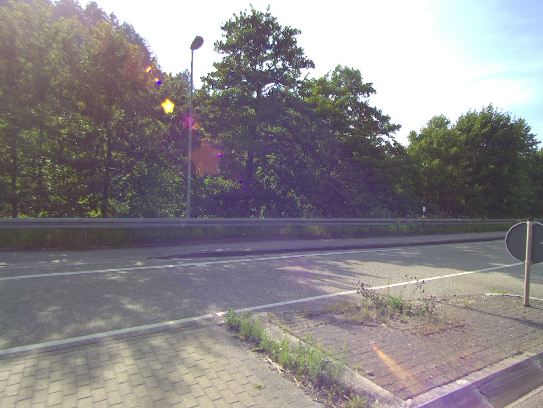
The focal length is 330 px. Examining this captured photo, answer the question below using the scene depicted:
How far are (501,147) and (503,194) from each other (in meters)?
4.17

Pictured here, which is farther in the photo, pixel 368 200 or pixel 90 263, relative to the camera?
pixel 368 200

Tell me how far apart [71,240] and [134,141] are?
3.91 meters

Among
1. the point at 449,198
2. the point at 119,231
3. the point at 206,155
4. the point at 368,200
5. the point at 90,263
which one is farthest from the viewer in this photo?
the point at 449,198

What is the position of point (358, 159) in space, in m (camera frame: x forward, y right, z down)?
(22.52, 5.80, -2.85)

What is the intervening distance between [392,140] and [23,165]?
81.4 ft

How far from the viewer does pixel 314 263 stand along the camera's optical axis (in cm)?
866

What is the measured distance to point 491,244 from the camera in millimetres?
14021

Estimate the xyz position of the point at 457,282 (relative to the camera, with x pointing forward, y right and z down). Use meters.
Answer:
(6.74, 3.70, 1.50)

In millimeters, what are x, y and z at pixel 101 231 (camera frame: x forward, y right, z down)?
(10500, -5416, 850)

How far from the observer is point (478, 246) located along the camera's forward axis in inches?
528

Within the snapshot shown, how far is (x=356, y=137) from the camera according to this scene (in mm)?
23893

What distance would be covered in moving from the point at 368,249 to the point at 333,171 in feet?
39.5

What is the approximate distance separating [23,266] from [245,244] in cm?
598

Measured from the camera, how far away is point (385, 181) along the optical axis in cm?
2207

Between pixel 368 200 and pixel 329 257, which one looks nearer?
pixel 329 257

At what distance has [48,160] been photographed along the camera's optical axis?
481 inches

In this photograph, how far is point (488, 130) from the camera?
3111 cm

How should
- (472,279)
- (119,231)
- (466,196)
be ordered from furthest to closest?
(466,196)
(119,231)
(472,279)

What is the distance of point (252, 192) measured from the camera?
52.5ft

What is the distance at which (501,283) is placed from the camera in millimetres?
6847

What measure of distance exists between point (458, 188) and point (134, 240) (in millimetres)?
27838

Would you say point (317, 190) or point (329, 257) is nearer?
point (329, 257)
